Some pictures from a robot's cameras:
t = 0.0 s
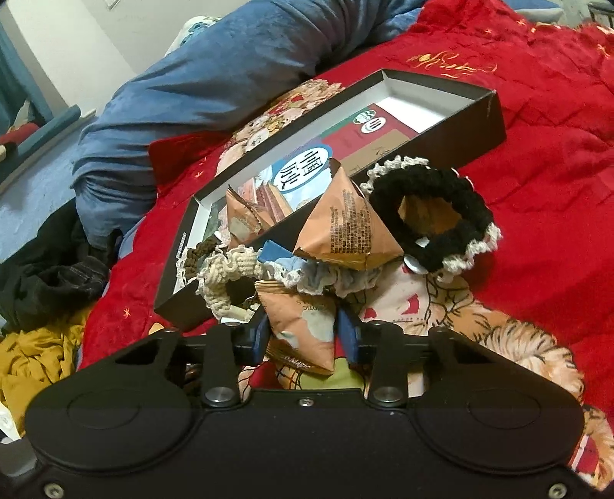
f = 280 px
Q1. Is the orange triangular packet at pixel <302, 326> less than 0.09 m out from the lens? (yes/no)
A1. no

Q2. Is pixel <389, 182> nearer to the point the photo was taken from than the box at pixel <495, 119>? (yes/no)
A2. yes

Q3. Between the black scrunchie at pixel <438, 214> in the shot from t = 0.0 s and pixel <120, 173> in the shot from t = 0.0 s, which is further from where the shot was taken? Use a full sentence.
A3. Comparing the black scrunchie at pixel <438, 214> in the shot from t = 0.0 s and pixel <120, 173> in the shot from t = 0.0 s, the more distant object is pixel <120, 173> in the shot from t = 0.0 s.

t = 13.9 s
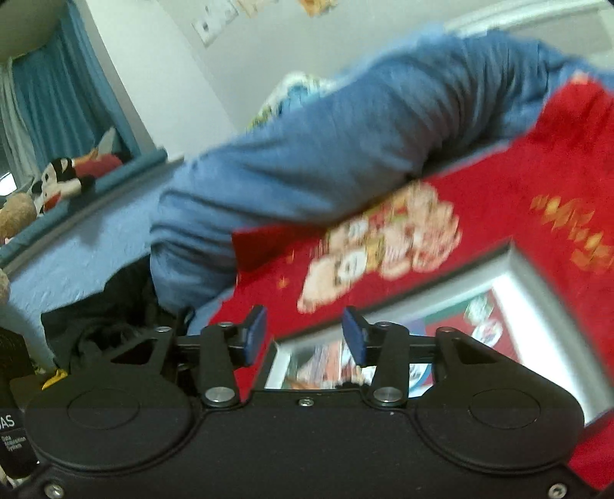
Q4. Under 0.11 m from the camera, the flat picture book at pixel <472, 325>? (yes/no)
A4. no

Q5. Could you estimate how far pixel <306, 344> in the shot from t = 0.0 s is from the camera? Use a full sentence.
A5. The distance between the lens and pixel <306, 344> in the shot from t = 0.0 s is 0.120 m.

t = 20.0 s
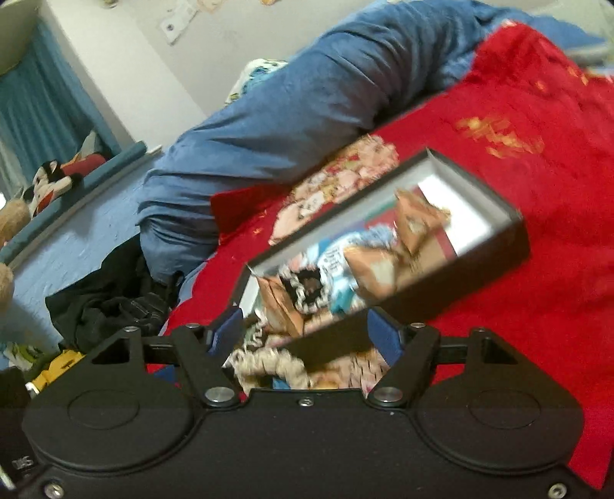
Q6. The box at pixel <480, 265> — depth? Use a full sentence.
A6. The depth at the box at pixel <480, 265> is 0.166 m.

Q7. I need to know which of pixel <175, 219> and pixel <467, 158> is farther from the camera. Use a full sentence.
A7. Of the two, pixel <175, 219> and pixel <467, 158>, the farther is pixel <175, 219>.

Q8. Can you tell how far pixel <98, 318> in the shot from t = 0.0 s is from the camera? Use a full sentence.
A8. Pixel <98, 318> in the shot from t = 0.0 s lies at roughly 0.342 m from the camera.

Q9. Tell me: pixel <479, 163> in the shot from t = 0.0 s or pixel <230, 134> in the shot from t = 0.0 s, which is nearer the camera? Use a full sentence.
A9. Between pixel <479, 163> in the shot from t = 0.0 s and pixel <230, 134> in the shot from t = 0.0 s, the one more in the foreground is pixel <479, 163> in the shot from t = 0.0 s.

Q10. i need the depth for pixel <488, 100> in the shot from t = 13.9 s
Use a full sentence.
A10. The distance between the lens and pixel <488, 100> in the shot from t = 13.9 s is 0.496 m.

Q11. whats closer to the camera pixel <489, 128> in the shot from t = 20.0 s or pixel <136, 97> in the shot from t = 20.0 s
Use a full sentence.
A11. Weighing pixel <489, 128> in the shot from t = 20.0 s against pixel <136, 97> in the shot from t = 20.0 s for camera distance, the nearer is pixel <489, 128> in the shot from t = 20.0 s.

